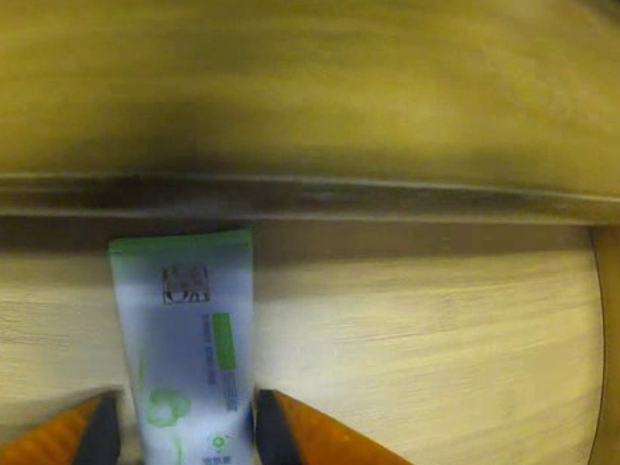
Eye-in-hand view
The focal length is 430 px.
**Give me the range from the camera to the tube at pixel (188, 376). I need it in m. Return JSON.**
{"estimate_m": 0.130}

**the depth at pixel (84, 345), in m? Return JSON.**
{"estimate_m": 0.127}

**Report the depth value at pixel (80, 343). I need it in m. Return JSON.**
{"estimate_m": 0.127}

